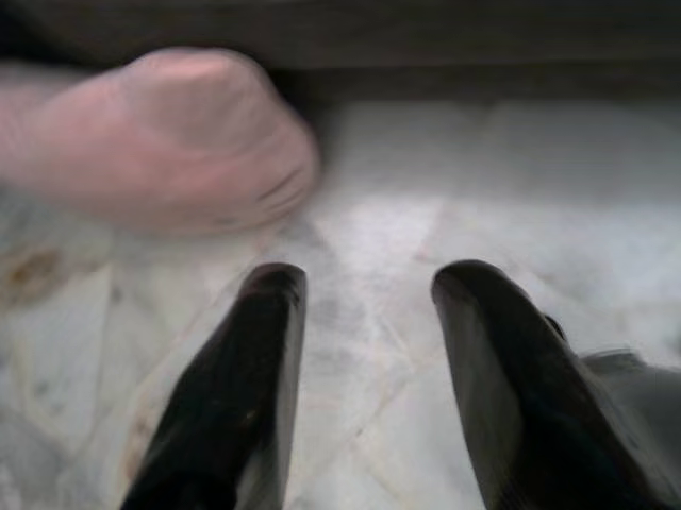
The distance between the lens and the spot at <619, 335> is 56.8 centimetres.
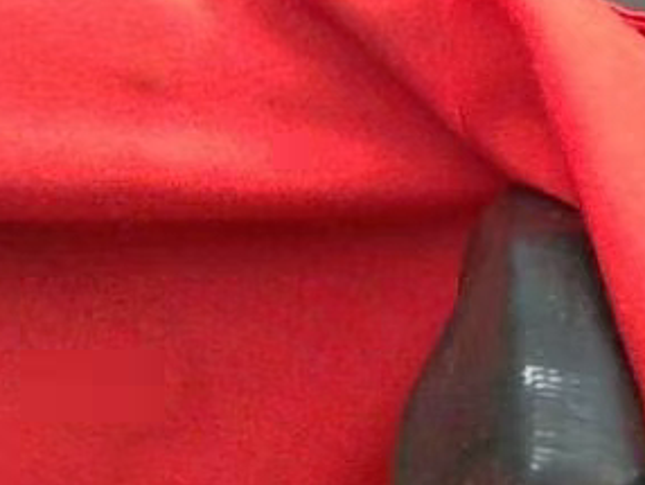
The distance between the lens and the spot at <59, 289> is 11.3 centimetres.
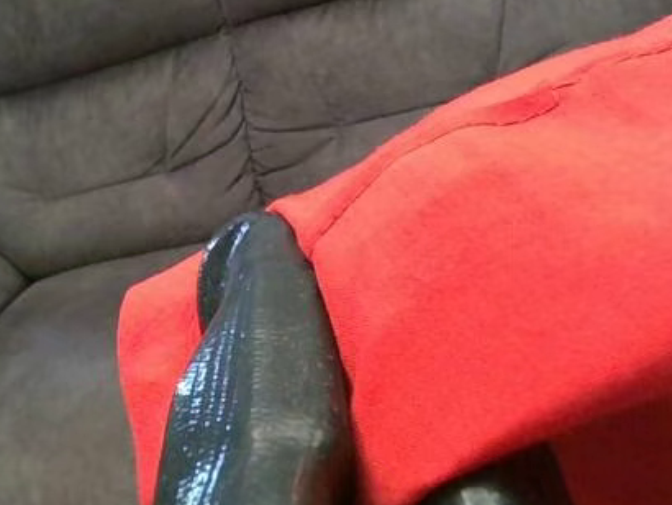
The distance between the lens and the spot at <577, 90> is 7.7 centimetres.
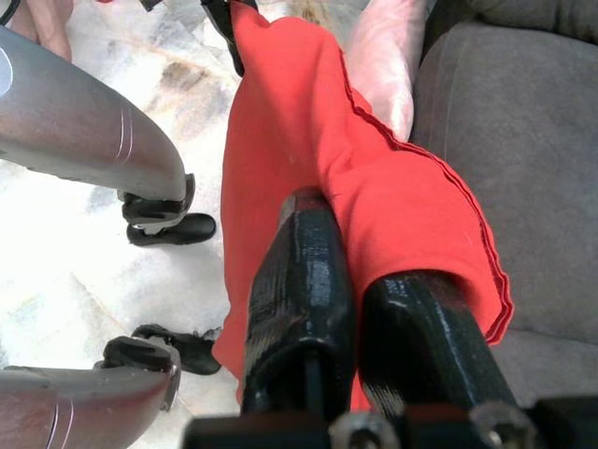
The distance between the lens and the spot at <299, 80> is 11.8 centimetres.
